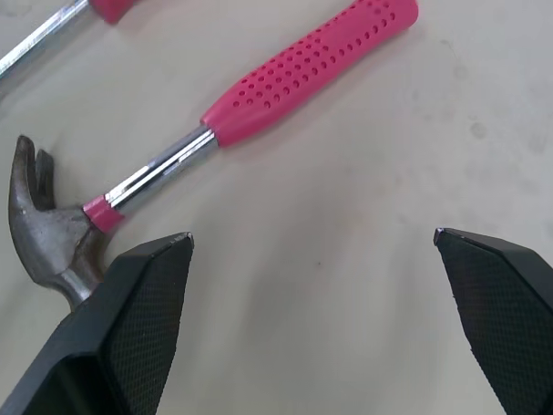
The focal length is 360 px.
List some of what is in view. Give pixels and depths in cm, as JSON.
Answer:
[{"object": "hammer", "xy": [261, 92], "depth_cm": 13.8}]

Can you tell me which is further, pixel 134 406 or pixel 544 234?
pixel 544 234

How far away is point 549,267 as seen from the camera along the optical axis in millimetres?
68

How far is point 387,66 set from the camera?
0.505 ft

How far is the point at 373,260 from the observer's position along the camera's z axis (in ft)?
0.432

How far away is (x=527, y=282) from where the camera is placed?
0.210 ft

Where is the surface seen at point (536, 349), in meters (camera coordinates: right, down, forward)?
(0.045, 0.025, 0.061)

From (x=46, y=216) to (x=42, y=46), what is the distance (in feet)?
0.263

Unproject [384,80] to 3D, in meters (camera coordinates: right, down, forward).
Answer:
(0.046, -0.054, 0.152)

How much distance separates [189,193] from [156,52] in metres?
0.066

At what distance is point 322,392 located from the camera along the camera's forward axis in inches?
4.59

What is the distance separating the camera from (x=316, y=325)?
12.4 cm

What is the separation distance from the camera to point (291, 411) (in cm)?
11.4

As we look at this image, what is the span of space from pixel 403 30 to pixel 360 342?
0.133 m

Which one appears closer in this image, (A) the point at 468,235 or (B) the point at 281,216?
(A) the point at 468,235

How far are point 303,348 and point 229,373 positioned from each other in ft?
0.085

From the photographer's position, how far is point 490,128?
15.1 cm

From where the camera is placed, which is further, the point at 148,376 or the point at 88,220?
the point at 88,220
